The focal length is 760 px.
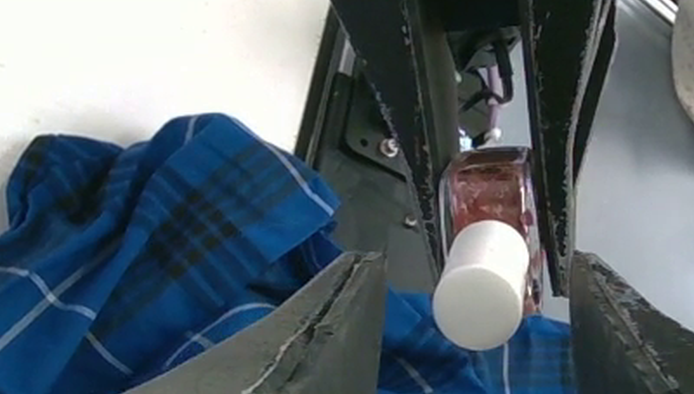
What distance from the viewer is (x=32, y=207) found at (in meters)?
0.379

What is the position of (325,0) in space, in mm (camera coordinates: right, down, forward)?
(-14, -144, 560)

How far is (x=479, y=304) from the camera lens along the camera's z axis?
0.127m

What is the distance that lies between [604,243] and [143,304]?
17.08 inches

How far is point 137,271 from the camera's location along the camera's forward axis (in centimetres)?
37.1

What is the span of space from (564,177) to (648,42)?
746 millimetres

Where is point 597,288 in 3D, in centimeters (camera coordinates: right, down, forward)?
(3.9, 1.4, 11.3)

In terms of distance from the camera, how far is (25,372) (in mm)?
335

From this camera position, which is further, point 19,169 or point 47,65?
point 47,65

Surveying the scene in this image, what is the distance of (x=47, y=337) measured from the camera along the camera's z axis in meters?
0.345

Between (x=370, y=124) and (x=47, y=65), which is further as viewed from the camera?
(x=370, y=124)

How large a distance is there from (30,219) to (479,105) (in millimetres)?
342

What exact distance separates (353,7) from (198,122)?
0.261 m

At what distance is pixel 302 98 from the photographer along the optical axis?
1.702 feet

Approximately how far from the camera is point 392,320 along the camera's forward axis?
38.4 cm

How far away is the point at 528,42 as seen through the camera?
15.5 cm

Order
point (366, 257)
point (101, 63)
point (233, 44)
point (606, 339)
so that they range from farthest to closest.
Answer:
point (233, 44) > point (101, 63) > point (366, 257) > point (606, 339)

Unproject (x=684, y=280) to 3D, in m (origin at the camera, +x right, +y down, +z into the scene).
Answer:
(0.337, 0.084, 0.712)

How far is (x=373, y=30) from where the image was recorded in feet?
0.528

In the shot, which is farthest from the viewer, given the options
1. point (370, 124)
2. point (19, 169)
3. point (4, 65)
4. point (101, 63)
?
point (370, 124)

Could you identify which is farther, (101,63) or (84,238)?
(101,63)

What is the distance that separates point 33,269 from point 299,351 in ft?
0.943

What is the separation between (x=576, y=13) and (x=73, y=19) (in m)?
0.363
